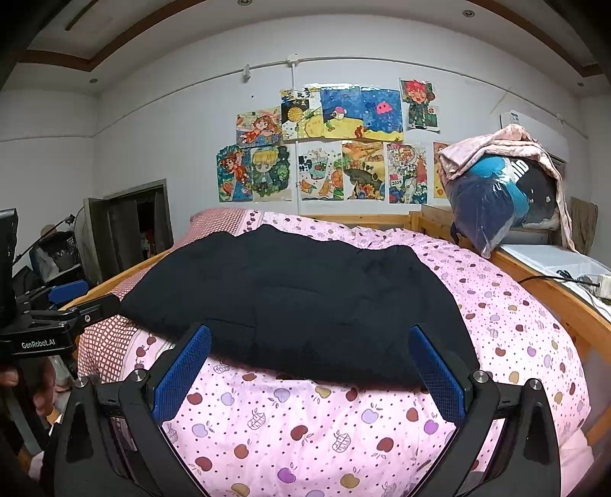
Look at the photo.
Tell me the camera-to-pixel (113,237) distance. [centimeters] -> 186.8 centimetres
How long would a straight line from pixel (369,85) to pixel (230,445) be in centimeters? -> 168.1 centimetres
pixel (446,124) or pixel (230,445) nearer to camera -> pixel (230,445)
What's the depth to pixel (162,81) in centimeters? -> 125.3 centimetres
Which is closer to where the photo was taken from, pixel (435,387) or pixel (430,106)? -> pixel (435,387)
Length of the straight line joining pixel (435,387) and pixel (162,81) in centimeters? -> 228.5 centimetres
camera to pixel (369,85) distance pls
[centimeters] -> 115.4 centimetres
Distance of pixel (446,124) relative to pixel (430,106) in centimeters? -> 15.1 centimetres
